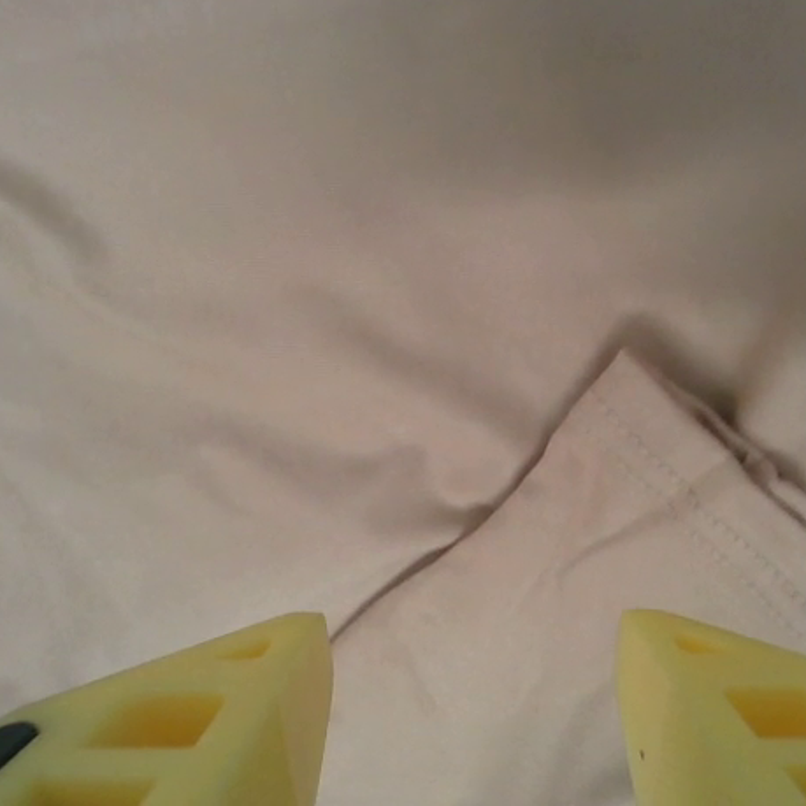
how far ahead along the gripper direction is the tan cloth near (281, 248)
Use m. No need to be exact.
0.09 m from the fingertips.
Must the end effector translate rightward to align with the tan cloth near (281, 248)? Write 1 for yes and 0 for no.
0
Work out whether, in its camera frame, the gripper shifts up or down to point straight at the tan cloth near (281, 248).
It has to go up to point at the tan cloth near (281, 248).
